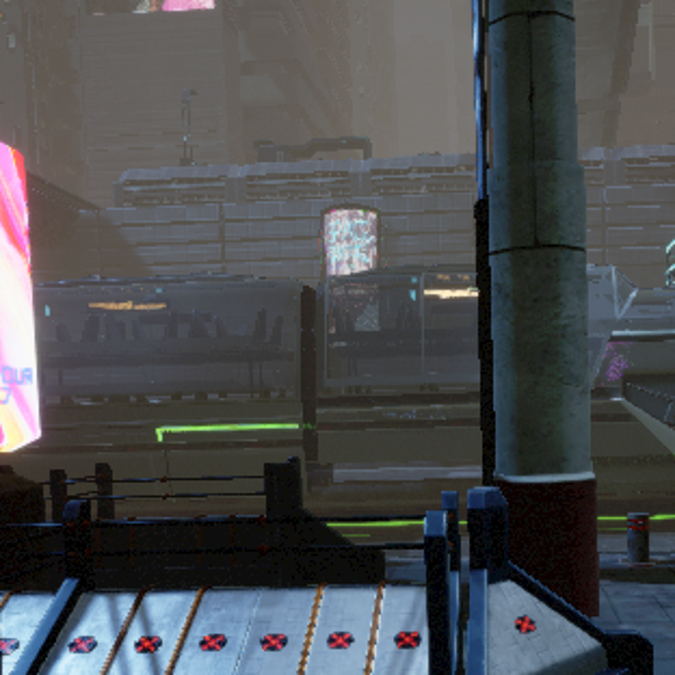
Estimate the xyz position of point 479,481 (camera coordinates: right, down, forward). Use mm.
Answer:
(3753, 3799, 17516)

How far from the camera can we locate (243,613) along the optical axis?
4.04 m

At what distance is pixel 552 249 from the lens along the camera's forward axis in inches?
204

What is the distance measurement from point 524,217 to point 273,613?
335 centimetres

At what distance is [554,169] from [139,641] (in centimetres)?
426

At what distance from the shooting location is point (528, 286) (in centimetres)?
521

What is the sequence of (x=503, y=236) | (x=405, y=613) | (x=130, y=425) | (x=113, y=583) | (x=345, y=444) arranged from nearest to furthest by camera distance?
1. (x=405, y=613)
2. (x=503, y=236)
3. (x=113, y=583)
4. (x=345, y=444)
5. (x=130, y=425)

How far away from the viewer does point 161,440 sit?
54.4ft

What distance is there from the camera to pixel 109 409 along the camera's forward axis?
55.6 ft

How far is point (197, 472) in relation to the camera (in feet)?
53.8

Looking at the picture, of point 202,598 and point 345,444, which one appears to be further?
point 345,444

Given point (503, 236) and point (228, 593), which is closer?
point (228, 593)

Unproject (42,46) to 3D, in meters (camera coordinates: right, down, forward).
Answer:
(-19.12, -19.12, 55.94)

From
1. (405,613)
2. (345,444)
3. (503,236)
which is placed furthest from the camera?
(345,444)

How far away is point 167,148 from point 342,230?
1942 centimetres

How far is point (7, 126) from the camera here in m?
53.6

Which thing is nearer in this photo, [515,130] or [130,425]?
[515,130]

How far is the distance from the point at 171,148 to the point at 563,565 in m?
47.6

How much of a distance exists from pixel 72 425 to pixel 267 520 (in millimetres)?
13920

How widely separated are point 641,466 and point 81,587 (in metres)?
12.9

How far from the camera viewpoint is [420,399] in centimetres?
1521

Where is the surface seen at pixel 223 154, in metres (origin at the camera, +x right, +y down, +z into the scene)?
(-6.50, -11.07, 48.28)

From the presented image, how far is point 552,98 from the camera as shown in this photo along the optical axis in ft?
17.6
